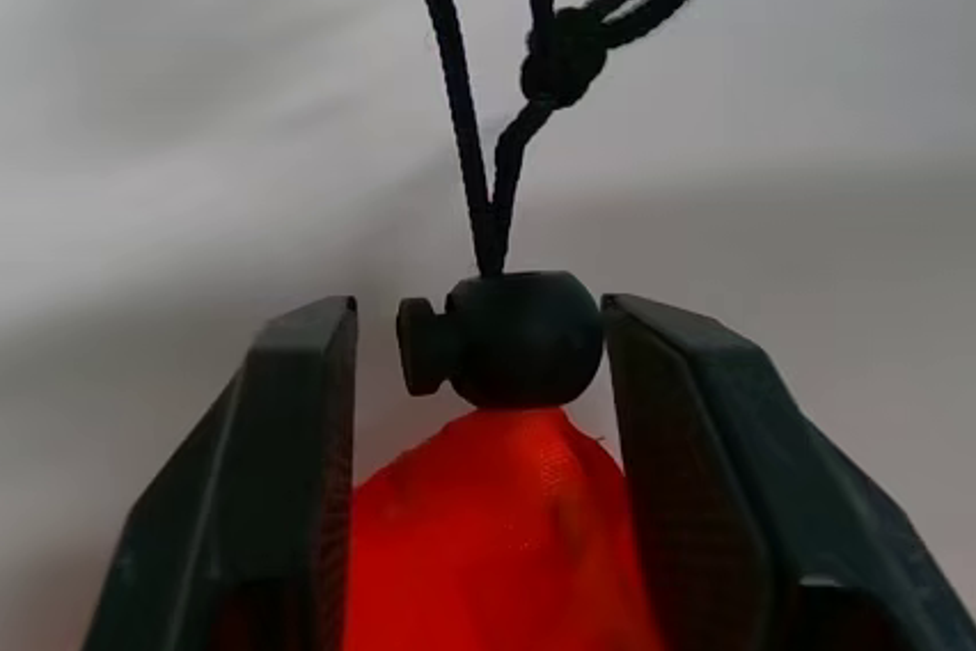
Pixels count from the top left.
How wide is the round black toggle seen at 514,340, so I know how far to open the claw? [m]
0.015 metres
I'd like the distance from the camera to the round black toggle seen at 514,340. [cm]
10.3 centimetres
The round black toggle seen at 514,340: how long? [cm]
2.3 centimetres
